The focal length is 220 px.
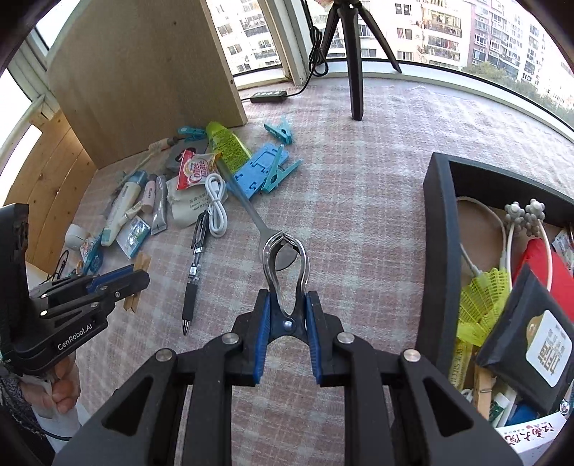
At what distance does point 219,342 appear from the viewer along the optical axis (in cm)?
7.4

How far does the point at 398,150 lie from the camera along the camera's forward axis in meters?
0.225

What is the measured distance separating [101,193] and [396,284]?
628 millimetres

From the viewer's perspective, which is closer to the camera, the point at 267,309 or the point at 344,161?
the point at 267,309

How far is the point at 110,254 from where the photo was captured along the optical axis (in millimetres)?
291

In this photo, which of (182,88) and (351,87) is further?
(182,88)

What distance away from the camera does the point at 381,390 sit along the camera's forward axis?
5.0 centimetres

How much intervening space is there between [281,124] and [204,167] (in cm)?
12.1

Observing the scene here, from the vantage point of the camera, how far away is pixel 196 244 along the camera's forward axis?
23.8 cm

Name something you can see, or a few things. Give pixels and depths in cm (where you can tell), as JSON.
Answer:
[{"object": "glossy metal clip", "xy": [285, 267]}, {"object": "yellow shuttlecock", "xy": [484, 301]}, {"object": "storage box", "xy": [436, 229], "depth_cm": 15.2}]

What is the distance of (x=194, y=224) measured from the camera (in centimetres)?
25.9

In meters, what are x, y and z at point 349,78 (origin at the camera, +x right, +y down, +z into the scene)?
(0.080, -0.207, 0.222)

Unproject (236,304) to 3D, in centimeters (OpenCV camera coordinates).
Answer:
(-4.9, 6.3, 20.2)

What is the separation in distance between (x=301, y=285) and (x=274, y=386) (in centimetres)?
11.3

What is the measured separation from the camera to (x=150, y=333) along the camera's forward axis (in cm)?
21.2

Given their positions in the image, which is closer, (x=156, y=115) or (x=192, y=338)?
(x=192, y=338)

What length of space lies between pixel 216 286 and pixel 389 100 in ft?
1.167

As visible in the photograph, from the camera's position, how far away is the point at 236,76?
371 mm
